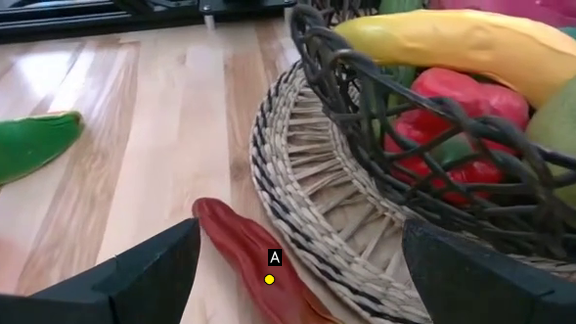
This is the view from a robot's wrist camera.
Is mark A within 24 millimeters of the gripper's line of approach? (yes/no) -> No.
